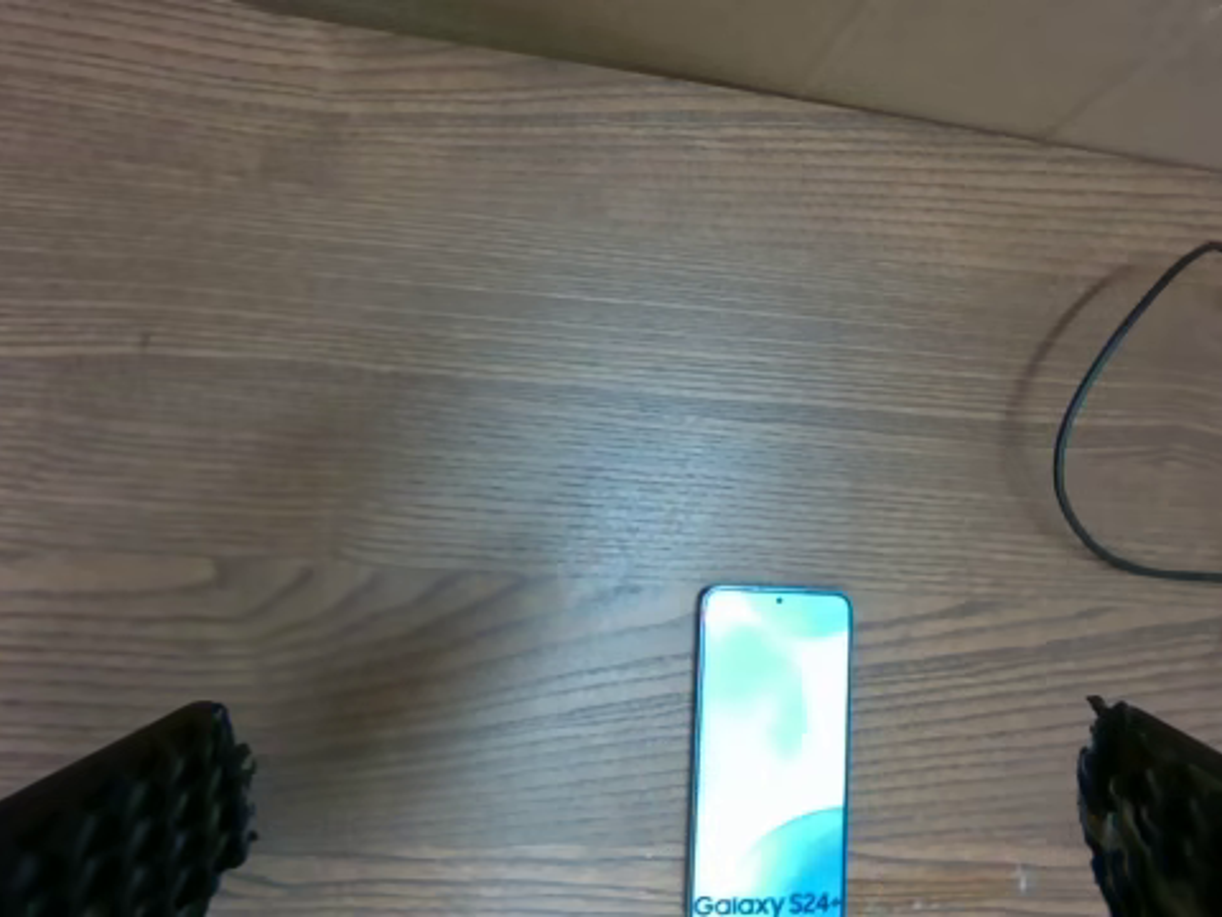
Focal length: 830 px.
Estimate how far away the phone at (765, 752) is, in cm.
40.4
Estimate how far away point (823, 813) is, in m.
0.388
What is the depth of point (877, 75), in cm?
41.5
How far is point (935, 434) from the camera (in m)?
0.428
